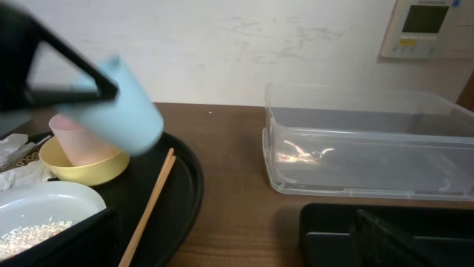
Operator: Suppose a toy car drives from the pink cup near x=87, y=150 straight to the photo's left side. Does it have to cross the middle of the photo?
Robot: no
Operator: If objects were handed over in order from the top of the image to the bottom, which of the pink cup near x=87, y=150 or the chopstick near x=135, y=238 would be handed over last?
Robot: the chopstick
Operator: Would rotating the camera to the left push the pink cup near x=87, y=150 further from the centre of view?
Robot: no
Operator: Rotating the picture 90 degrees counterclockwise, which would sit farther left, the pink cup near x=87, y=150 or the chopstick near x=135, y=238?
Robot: the pink cup
